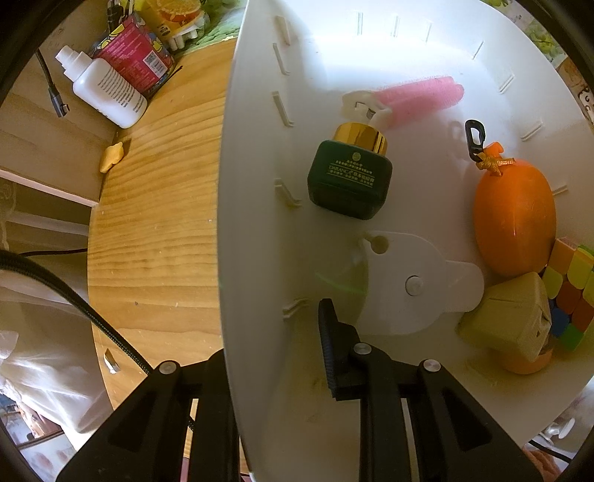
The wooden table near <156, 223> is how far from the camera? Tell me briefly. 0.260 m from the camera.
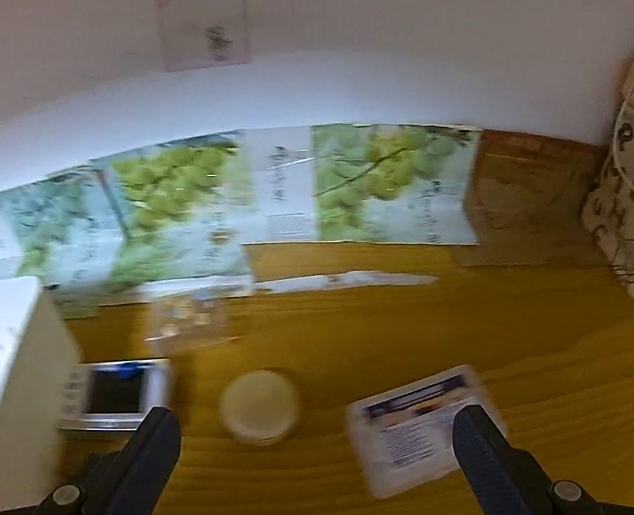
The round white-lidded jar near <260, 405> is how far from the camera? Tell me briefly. 0.241 m from the camera.
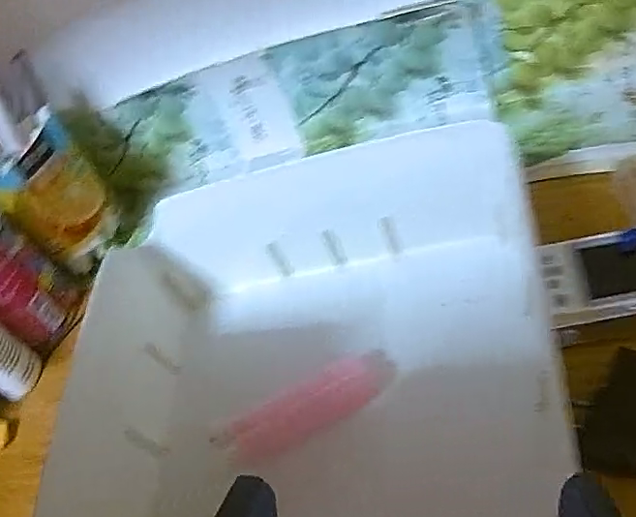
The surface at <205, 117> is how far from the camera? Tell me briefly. 0.487 m from the camera.
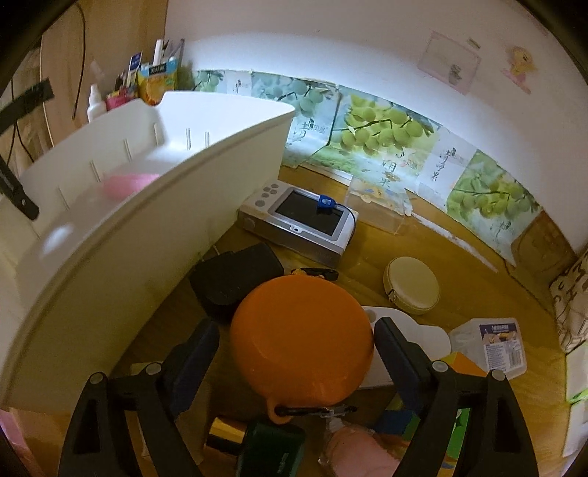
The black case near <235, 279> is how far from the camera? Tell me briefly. 0.136 m from the camera.
